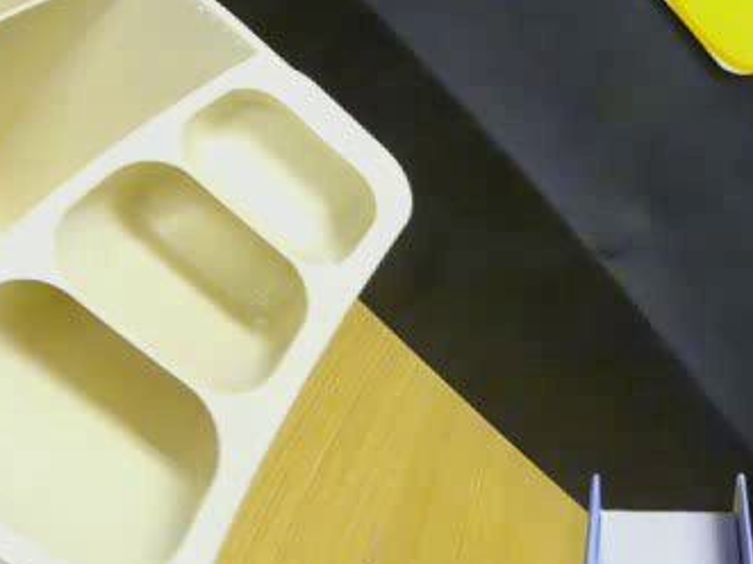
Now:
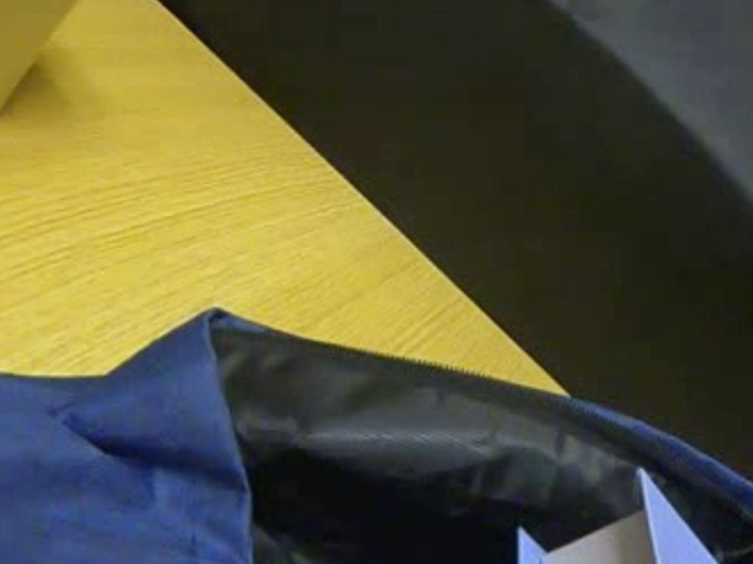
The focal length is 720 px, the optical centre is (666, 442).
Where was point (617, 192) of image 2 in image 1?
[615, 378]
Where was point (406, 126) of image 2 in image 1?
[455, 316]
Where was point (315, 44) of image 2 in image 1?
hidden
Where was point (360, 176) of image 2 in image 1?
[415, 345]
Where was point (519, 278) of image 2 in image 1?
[537, 425]
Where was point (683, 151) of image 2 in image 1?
[665, 355]
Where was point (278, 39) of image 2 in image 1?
hidden
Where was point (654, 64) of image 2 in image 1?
[651, 291]
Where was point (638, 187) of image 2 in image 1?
[630, 376]
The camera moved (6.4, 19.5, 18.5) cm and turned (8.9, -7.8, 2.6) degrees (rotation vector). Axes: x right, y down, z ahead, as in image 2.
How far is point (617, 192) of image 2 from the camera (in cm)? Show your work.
Same point in image 1: (615, 378)
Lens distortion: too large to triangulate
Depth by eye ≈ 39.2 cm
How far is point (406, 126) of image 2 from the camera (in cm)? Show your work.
Same point in image 1: (455, 316)
Lens distortion: too large to triangulate
Depth by eye ≈ 37.4 cm
